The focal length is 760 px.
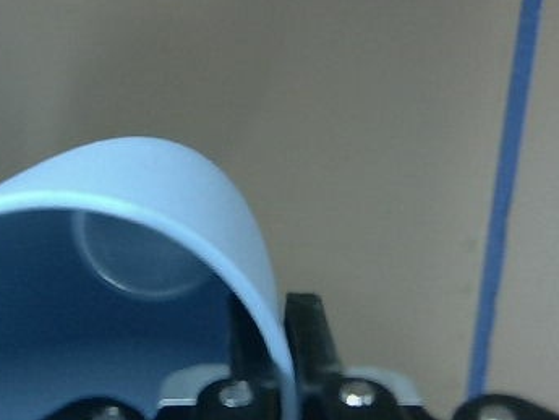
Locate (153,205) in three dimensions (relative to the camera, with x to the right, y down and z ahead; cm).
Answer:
(-2.3, -0.1, 13.4)

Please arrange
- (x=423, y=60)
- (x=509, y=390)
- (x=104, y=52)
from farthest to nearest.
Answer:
(x=509, y=390) → (x=423, y=60) → (x=104, y=52)

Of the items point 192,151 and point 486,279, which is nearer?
point 192,151

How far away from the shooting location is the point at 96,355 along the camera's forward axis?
21.5 centimetres

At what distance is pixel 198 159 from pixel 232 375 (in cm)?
13.6

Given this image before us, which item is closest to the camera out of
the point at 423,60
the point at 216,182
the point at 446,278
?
the point at 216,182

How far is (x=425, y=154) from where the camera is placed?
31.0 cm

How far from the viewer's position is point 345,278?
311 millimetres

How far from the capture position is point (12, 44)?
246 millimetres

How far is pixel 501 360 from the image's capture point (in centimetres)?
34.7

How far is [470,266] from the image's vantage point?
1.083 ft

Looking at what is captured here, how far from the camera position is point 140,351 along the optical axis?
0.224 metres

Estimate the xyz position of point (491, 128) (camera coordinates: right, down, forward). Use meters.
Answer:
(0.087, -0.034, 0.317)

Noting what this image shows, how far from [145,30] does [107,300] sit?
95mm

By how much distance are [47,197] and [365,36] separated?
0.189 meters

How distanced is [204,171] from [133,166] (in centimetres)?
6.1

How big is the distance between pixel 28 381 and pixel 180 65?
124 mm

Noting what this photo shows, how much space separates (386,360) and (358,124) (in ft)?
0.335

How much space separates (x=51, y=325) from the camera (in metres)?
0.209

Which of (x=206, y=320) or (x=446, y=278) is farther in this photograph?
(x=446, y=278)

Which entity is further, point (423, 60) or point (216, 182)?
point (423, 60)

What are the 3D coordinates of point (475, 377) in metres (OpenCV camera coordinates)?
(0.085, 0.073, 0.345)

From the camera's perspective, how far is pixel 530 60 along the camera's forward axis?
316 mm
